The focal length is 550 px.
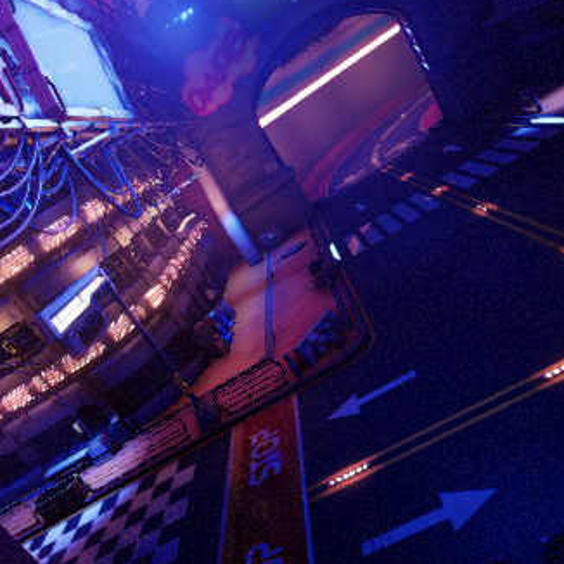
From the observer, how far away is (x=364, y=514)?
39.7 ft

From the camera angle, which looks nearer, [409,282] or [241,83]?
[409,282]

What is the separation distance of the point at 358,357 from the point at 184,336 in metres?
10.7

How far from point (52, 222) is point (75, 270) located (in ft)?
7.16

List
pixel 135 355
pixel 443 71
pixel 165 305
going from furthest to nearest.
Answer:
pixel 443 71
pixel 165 305
pixel 135 355

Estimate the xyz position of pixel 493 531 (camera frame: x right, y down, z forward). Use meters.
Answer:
(3.81, 4.57, 9.98)

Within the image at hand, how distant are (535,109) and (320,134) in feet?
113

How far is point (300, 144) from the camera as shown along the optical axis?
6129 cm

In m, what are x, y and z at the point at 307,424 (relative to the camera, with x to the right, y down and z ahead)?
(0.74, 4.50, 16.97)

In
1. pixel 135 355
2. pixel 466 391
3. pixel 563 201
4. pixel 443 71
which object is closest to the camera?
pixel 466 391

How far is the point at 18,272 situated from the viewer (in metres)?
22.0

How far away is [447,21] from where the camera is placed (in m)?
40.7

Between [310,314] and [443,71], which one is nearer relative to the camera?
[310,314]

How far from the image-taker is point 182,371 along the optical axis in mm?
25720

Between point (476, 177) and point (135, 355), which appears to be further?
point (476, 177)

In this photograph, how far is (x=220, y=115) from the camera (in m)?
41.7

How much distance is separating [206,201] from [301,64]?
2513 centimetres

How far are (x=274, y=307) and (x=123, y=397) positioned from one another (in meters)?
9.14

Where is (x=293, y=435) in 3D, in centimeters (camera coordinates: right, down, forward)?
(31, 481, 1686)

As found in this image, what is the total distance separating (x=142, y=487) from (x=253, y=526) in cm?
721

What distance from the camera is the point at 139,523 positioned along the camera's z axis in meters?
17.2

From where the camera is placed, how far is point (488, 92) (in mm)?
41598

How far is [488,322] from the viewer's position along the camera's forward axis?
1652cm
